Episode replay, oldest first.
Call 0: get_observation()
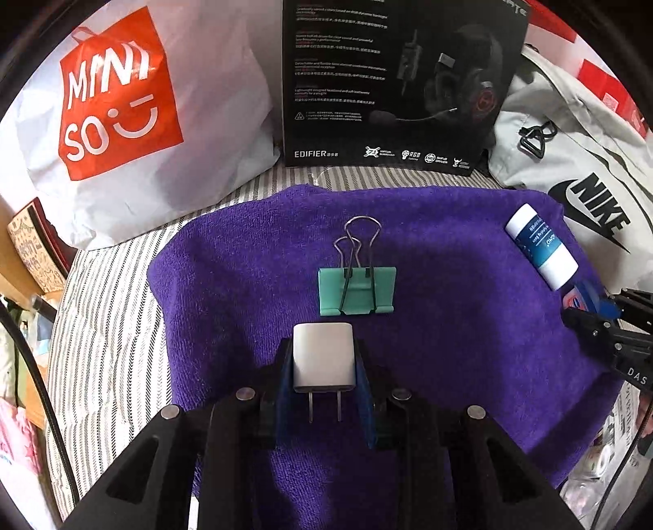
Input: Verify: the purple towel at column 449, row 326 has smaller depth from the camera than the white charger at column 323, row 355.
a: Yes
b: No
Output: b
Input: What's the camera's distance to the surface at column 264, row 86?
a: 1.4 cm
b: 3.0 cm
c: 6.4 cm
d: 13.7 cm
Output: d
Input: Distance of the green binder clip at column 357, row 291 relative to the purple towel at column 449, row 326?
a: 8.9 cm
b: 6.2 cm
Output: b
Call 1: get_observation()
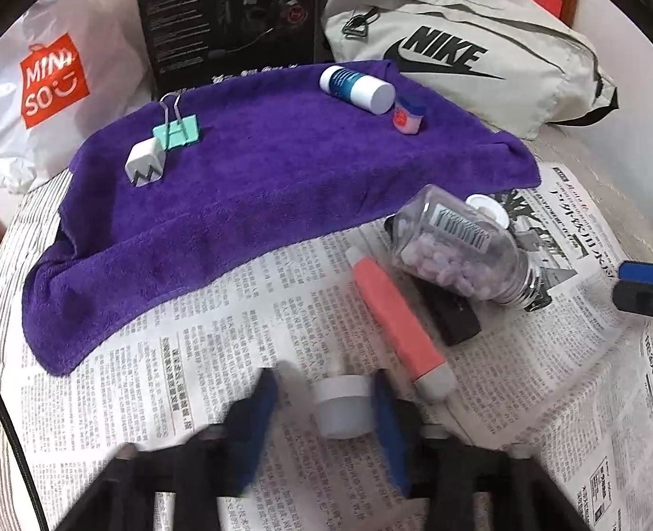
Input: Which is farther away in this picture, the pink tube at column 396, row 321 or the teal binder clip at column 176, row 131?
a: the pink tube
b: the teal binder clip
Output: b
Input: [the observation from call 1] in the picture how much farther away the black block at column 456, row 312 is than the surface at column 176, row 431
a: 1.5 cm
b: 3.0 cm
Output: b
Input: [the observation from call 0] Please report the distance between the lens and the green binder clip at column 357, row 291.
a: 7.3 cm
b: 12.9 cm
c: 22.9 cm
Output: b
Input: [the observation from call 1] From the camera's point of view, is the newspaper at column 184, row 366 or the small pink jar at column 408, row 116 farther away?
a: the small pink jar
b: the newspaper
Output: a
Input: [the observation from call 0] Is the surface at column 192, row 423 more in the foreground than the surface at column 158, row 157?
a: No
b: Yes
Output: b
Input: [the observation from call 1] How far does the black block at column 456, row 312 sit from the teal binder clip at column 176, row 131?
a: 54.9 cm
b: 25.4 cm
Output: b
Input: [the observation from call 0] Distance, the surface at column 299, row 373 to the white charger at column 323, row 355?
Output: 1.2 cm.
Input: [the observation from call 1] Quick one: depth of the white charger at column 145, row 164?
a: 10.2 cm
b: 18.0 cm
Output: b
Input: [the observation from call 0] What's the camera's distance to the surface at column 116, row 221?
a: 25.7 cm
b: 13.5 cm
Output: b
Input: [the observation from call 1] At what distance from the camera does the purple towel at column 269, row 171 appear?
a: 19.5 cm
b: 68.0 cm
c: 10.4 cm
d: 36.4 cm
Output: a
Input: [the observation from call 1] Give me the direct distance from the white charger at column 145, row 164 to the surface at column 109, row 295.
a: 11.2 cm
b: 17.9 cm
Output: a
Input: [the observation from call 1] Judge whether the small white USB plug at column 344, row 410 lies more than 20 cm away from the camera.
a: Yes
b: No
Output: b
